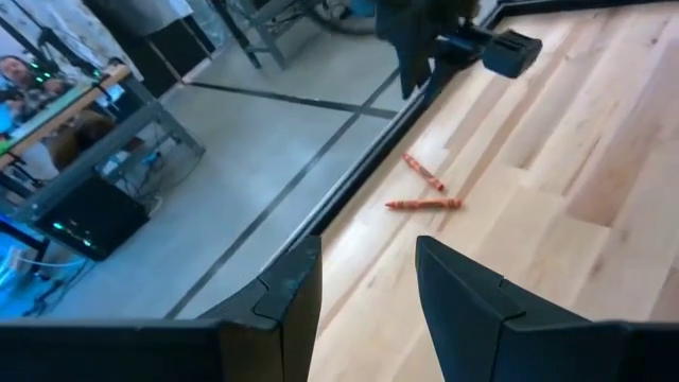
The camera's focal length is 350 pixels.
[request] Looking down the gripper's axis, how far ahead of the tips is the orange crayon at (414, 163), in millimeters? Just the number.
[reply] 351
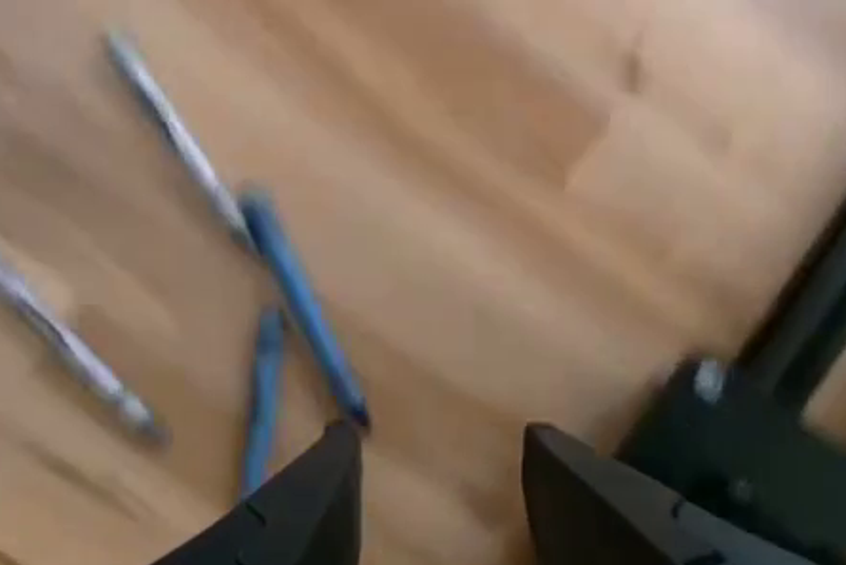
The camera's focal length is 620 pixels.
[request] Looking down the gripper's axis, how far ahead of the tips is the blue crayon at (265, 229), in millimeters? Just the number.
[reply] 116
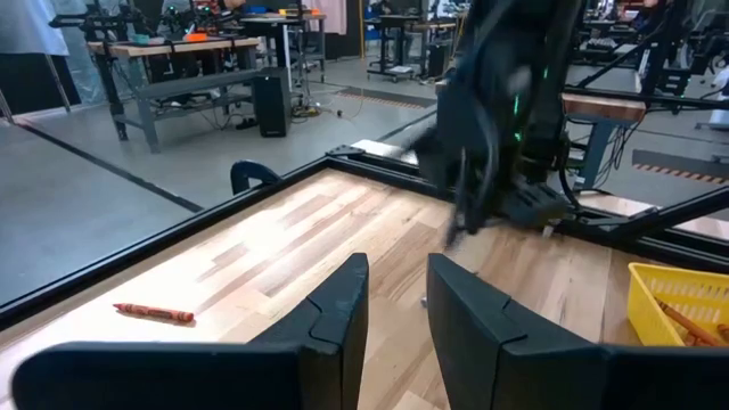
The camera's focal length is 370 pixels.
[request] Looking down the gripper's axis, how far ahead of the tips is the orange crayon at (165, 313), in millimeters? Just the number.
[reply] 224
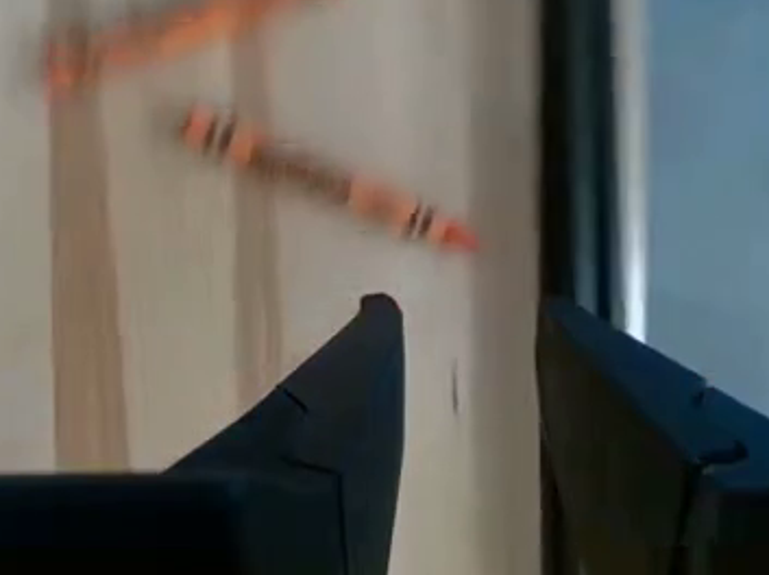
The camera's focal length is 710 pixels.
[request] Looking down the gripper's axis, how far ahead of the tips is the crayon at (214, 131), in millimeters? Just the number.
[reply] 85
